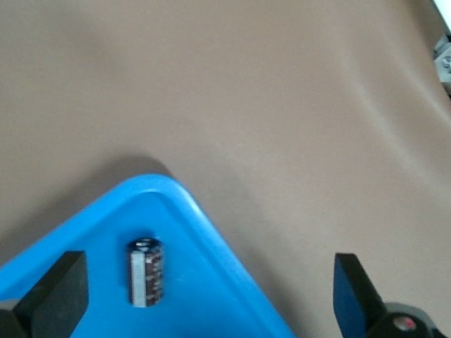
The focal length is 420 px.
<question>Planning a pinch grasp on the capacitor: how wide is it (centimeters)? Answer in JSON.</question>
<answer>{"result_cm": 2.7}</answer>
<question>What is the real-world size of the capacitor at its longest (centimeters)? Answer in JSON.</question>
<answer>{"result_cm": 5.7}</answer>
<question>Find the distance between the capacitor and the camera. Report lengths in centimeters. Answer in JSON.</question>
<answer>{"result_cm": 34.0}</answer>
